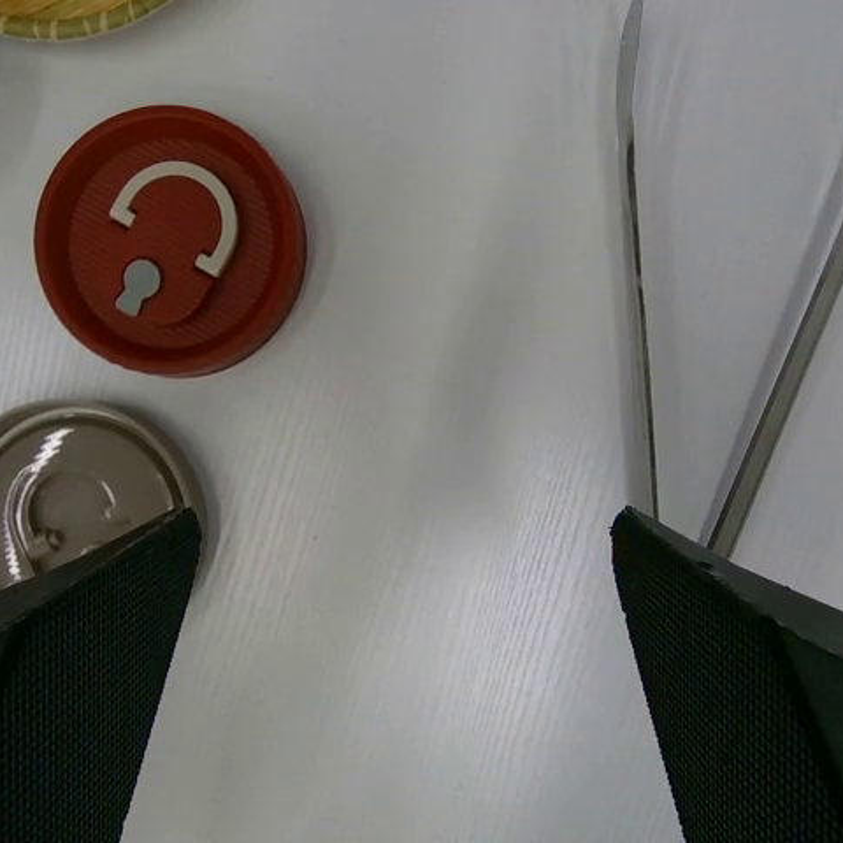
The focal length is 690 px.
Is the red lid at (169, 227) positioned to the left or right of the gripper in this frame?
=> left
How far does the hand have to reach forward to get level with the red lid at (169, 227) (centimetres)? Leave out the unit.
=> 17.6
